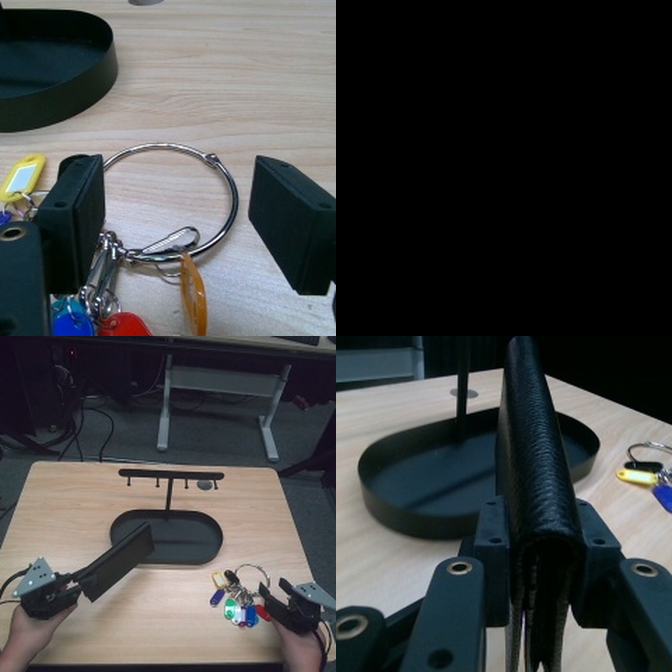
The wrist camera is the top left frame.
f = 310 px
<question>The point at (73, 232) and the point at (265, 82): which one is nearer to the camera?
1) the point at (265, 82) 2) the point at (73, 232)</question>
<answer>2</answer>
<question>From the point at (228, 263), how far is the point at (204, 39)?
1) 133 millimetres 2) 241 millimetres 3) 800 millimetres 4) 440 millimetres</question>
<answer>2</answer>
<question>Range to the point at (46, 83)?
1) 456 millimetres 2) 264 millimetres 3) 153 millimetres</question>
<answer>2</answer>
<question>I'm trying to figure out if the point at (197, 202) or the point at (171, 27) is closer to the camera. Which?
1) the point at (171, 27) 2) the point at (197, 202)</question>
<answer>2</answer>
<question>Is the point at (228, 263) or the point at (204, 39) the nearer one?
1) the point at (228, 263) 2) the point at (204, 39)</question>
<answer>1</answer>
